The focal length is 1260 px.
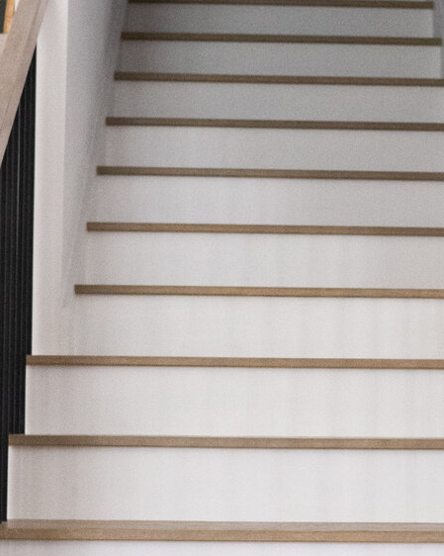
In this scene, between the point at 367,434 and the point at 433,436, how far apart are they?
0.51 feet

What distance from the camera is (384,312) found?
127 inches

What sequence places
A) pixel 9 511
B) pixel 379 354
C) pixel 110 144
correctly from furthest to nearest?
pixel 110 144
pixel 379 354
pixel 9 511

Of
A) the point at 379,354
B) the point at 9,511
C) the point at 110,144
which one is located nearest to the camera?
the point at 9,511

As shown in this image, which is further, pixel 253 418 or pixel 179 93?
pixel 179 93

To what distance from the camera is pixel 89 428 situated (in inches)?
114

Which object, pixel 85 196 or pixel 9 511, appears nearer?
pixel 9 511

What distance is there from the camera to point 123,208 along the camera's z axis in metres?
3.66

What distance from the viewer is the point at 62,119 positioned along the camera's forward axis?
120 inches

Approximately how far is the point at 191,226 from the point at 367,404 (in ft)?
2.63

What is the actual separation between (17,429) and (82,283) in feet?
2.29

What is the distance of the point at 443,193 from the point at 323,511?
1343 millimetres

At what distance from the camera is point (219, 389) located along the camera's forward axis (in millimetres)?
2942

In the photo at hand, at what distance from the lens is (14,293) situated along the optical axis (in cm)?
263

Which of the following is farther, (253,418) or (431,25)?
(431,25)

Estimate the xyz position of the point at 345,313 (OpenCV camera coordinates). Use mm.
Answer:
(315, 89, 3208)

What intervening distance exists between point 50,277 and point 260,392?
22.5 inches

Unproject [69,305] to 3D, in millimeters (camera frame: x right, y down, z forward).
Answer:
(-382, 70, 3198)

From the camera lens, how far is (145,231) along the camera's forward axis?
3480 mm

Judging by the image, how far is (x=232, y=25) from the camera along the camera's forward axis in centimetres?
451

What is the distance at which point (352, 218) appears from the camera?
3677mm

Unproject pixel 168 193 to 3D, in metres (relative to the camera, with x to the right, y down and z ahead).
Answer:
(-0.15, -0.24, 3.67)

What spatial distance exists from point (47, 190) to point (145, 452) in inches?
27.9
